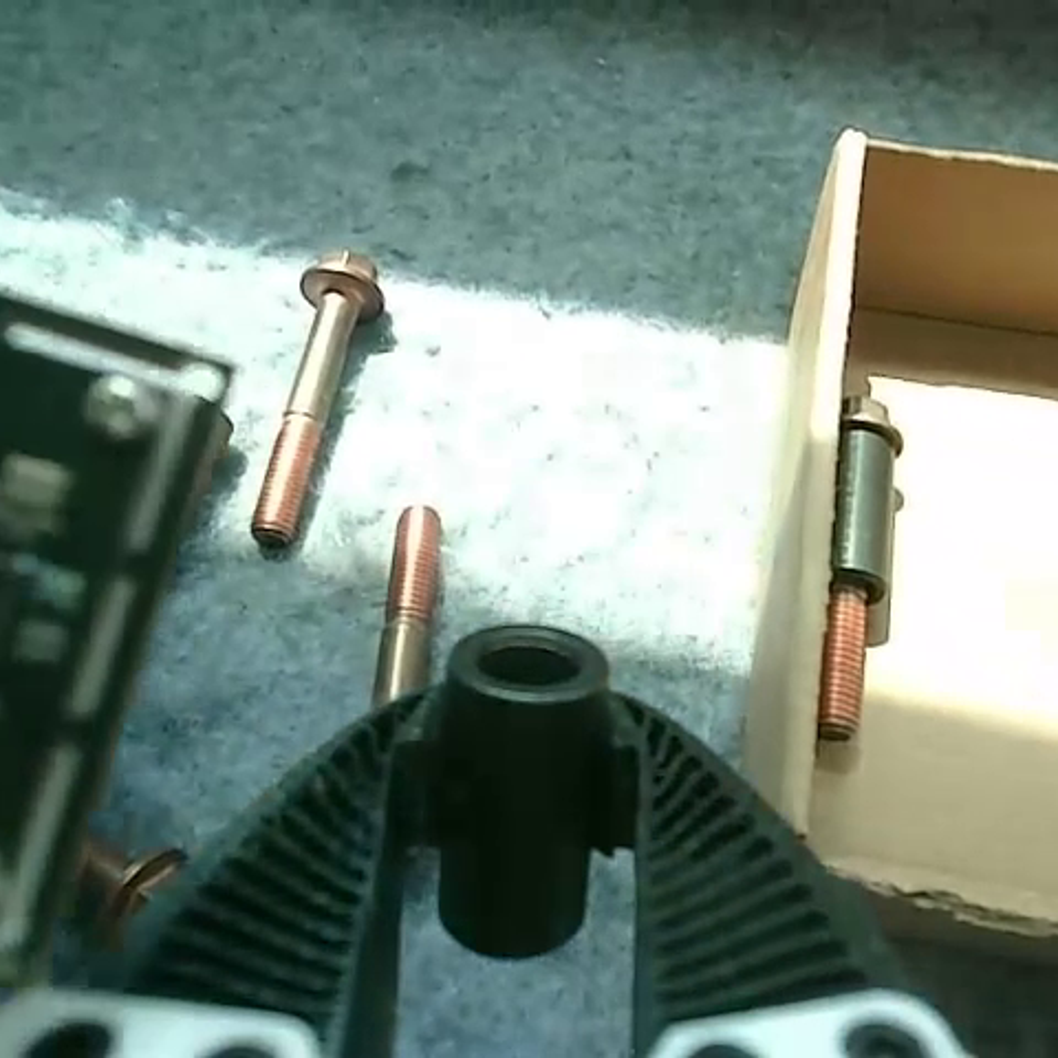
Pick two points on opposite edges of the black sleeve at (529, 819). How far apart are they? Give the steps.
True span ≈ 3.9 cm
Edges: (525, 626), (532, 955)
Span in pixels = √((532 - 525)² + (955 - 626)²) = 329 px
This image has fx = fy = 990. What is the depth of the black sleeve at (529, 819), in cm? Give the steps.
Depth = focal length × true span / span in pixels = 990 × 3.9 / 329 = 11.7 cm
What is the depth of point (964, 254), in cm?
22.9
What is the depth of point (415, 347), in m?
0.243
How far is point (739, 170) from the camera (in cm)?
27.6
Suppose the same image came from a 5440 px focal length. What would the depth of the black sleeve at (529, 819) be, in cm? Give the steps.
Depth = focal length × true span / span in pixels = 5440 × 3.9 / 329 = 64.5 cm
